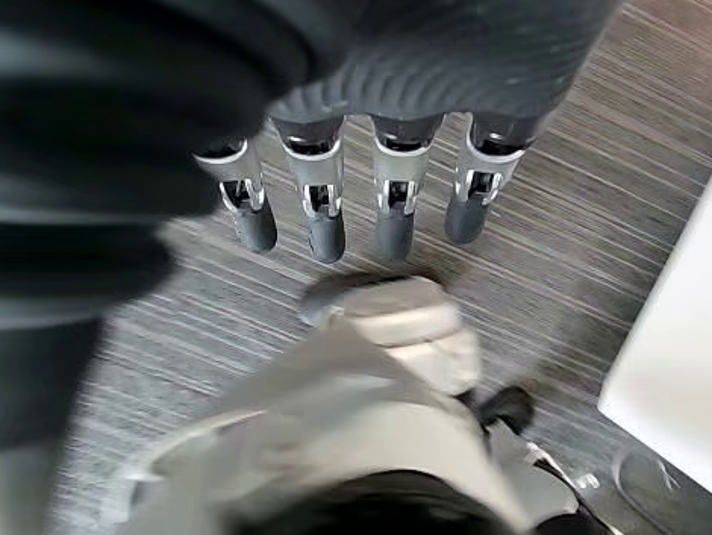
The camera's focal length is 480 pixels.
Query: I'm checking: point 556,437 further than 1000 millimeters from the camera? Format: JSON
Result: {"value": false}
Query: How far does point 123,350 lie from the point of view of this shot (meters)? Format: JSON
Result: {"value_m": 0.641}
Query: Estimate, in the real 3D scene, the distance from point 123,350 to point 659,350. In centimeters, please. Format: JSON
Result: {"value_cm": 68.4}
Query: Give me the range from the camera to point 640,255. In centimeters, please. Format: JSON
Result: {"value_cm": 61.3}
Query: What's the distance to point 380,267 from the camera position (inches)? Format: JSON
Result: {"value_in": 24.3}
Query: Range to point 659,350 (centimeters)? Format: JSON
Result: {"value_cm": 57.0}
